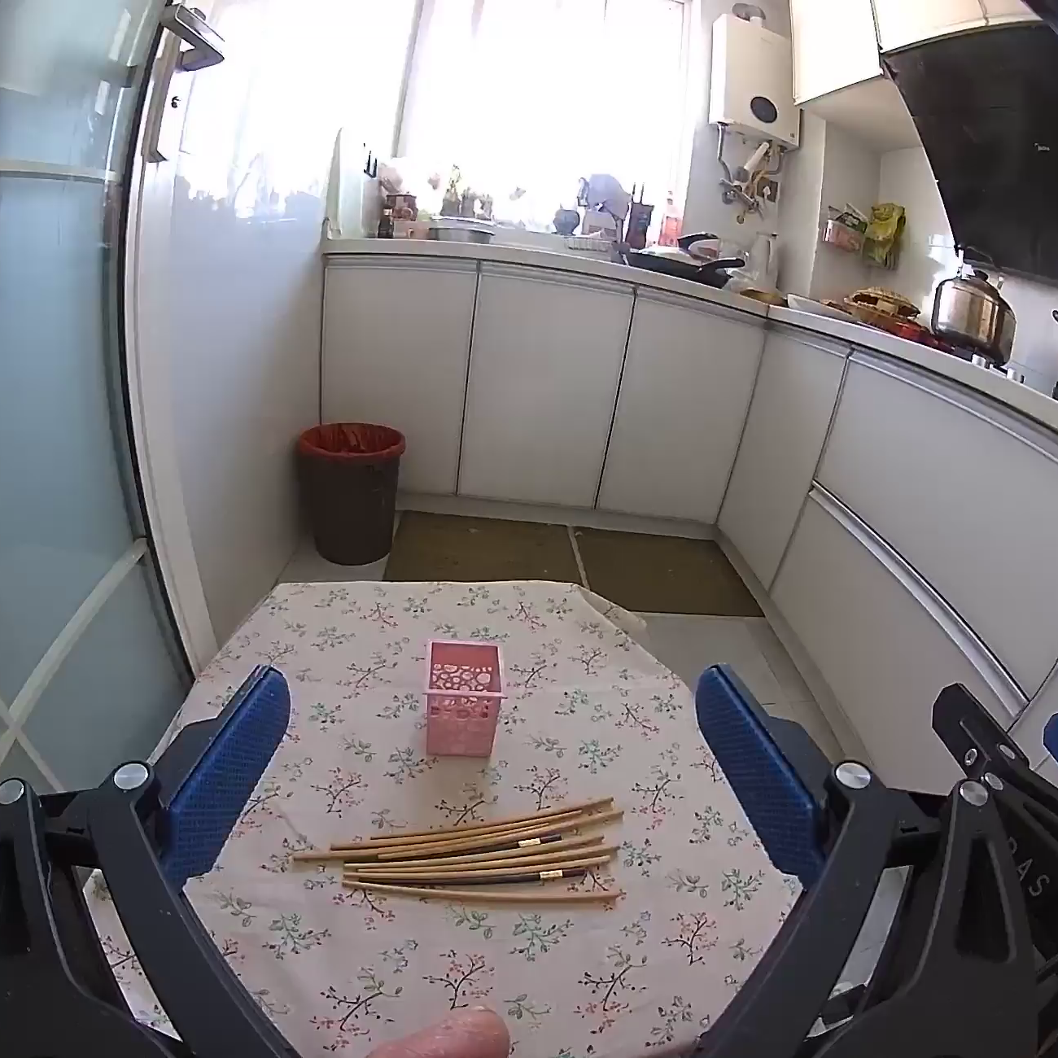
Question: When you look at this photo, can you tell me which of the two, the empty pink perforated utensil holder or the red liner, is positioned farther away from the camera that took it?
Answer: red liner

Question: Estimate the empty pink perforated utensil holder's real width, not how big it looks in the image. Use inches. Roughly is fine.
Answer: 3

